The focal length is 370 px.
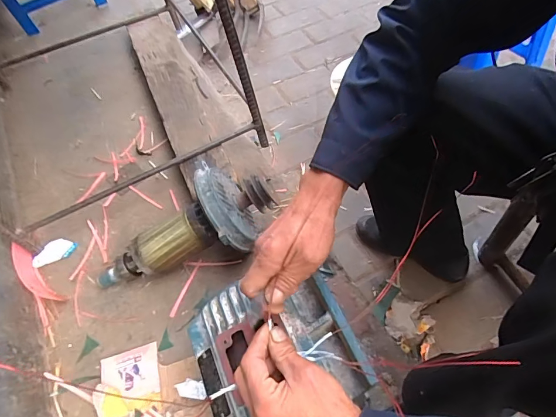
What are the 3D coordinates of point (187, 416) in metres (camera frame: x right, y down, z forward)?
(-0.135, 0.316, 0.580)

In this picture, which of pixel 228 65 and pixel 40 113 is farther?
pixel 228 65

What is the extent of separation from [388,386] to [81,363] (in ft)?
1.677

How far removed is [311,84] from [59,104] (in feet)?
2.486

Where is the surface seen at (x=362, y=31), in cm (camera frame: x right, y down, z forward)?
(32.4, -67.4, 140.1)

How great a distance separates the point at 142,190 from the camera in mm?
837

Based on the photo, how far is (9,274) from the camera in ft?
2.384

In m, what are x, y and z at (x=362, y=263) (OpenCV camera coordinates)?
(0.203, 0.131, 0.879)

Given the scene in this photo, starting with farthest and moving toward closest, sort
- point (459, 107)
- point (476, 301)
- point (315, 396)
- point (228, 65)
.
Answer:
1. point (228, 65)
2. point (476, 301)
3. point (459, 107)
4. point (315, 396)

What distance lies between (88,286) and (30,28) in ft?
3.682

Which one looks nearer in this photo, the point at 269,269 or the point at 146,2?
the point at 269,269

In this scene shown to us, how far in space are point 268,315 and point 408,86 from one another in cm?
28.1

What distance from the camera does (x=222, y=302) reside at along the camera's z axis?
1.609ft

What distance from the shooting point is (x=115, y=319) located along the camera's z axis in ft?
2.285

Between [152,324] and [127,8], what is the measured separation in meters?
1.301

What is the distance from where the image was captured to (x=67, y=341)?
0.685m

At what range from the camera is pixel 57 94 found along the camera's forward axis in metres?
1.134

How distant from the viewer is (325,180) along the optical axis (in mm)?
387

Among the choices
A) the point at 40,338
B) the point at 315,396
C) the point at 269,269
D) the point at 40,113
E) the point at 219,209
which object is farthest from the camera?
the point at 40,113

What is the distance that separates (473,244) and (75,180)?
0.954 m

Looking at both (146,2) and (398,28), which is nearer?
(398,28)

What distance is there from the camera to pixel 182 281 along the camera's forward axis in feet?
2.336

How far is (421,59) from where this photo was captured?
36.3 cm
